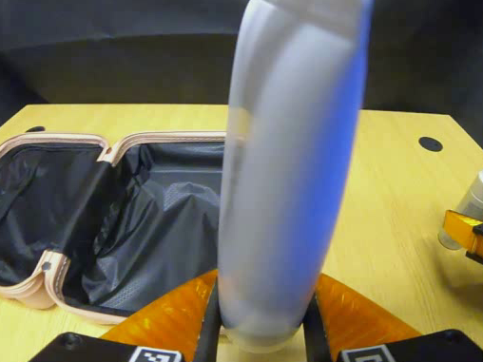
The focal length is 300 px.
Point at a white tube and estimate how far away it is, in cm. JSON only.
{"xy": [304, 29], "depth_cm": 6.3}
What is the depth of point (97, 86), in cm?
57.6
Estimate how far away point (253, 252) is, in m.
0.08
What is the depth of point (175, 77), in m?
0.57
